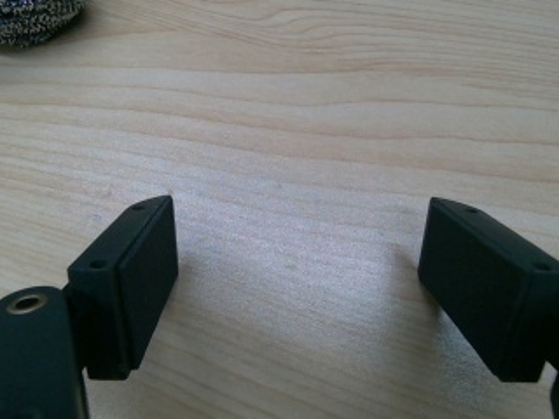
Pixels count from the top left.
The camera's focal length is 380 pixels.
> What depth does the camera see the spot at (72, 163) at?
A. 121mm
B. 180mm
A.
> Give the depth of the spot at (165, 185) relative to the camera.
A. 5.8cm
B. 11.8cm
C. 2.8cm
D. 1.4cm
B.
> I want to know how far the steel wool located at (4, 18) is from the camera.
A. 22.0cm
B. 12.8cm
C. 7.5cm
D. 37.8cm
B.
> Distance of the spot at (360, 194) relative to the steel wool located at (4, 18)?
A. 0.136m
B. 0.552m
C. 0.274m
A.
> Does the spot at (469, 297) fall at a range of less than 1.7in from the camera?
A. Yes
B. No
B.
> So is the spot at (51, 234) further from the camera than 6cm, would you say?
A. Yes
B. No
A.
